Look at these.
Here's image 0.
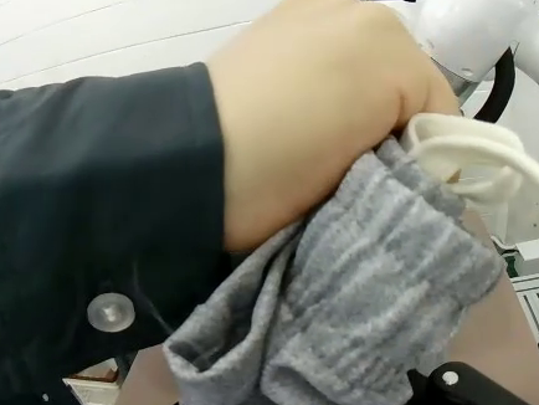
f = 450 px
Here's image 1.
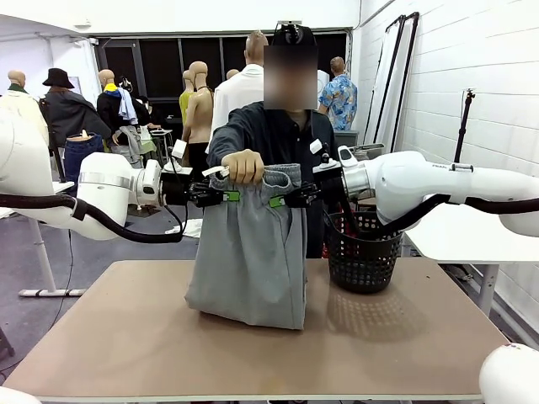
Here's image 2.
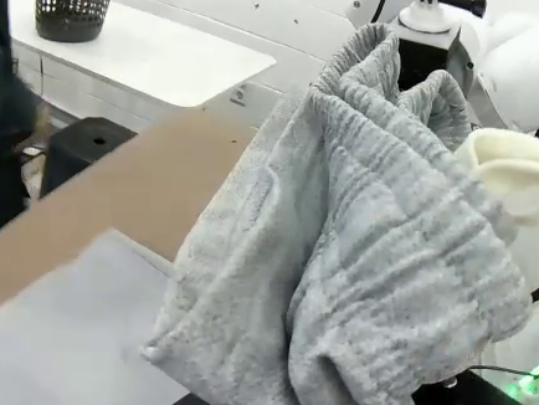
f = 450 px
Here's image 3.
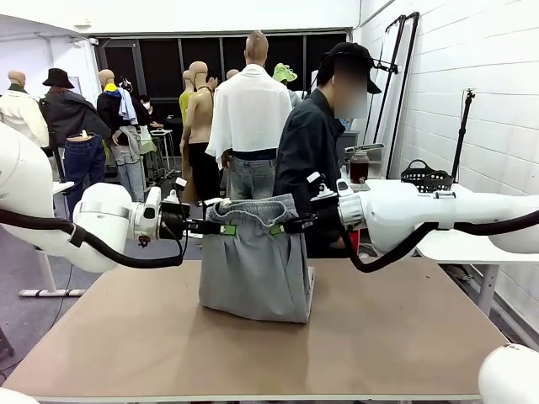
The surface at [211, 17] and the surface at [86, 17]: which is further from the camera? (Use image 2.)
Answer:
The surface at [211, 17].
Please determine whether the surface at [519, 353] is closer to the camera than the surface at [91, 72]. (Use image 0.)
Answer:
Yes.
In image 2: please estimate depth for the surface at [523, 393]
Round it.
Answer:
0.7 meters.
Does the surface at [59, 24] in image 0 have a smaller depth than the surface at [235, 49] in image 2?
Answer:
No.
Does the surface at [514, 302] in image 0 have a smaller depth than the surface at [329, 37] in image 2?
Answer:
Yes.
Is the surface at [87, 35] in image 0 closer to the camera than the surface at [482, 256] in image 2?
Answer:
No.
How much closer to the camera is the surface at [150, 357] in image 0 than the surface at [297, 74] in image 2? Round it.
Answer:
1.0 meters.
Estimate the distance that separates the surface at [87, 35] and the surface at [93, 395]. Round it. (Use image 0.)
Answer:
1.4 meters.
